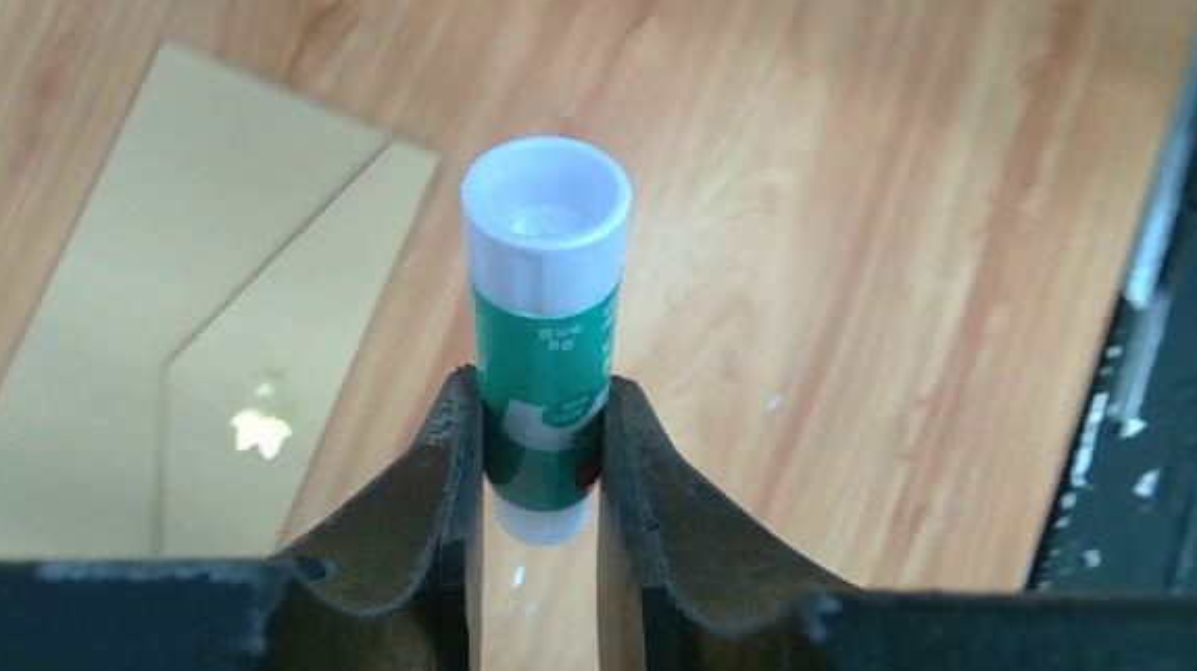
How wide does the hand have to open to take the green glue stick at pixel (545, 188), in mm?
roughly 17 mm
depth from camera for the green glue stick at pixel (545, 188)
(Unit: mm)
roughly 103 mm
